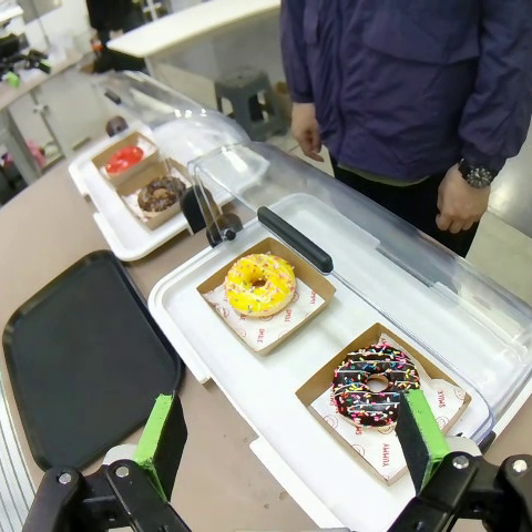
In a smallest-to-largest lineup, would putting the sprinkled dark donut @ (x=162, y=193) after the black tray @ (x=90, y=359) be a mistake? Answer: Yes.
If the robot grabbed the yellow donut @ (x=261, y=282) when it meant to grab the sprinkled dark donut @ (x=162, y=193), did it err to the right or left? Answer: Right.
Held up as a printed transparency and seen from its printed side, which side of the sprinkled dark donut @ (x=162, y=193) would the yellow donut @ (x=261, y=282) be on, right or left? Answer: Right.
If the sprinkled dark donut @ (x=162, y=193) and the black tray @ (x=90, y=359) were moved into a crowded drawer, which would need the larger clear patch, the black tray @ (x=90, y=359) or the sprinkled dark donut @ (x=162, y=193)? Answer: The black tray.
To hold on to the black tray @ (x=90, y=359) with a single half-width crop, which side should I cut away, right or left? Answer: Right.
